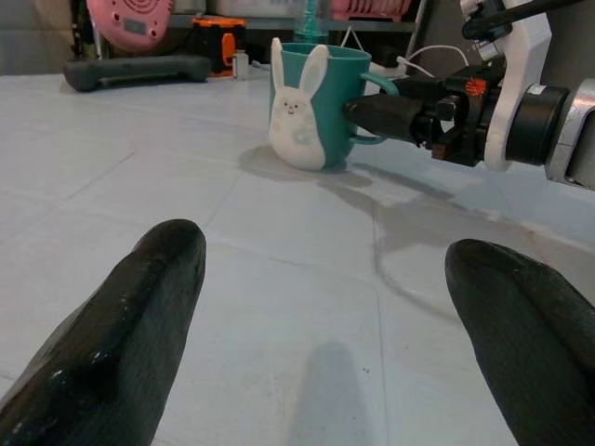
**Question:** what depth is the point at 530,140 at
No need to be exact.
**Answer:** The range from the camera to the point at 530,140 is 0.23 m.

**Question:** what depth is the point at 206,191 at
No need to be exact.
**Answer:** The range from the camera to the point at 206,191 is 0.29 m.

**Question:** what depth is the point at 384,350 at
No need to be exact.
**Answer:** The range from the camera to the point at 384,350 is 0.18 m.

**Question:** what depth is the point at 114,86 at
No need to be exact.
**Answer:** The range from the camera to the point at 114,86 is 0.52 m.

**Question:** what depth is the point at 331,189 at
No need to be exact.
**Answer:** The range from the camera to the point at 331,189 is 0.31 m.

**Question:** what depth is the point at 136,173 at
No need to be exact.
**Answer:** The range from the camera to the point at 136,173 is 0.31 m.

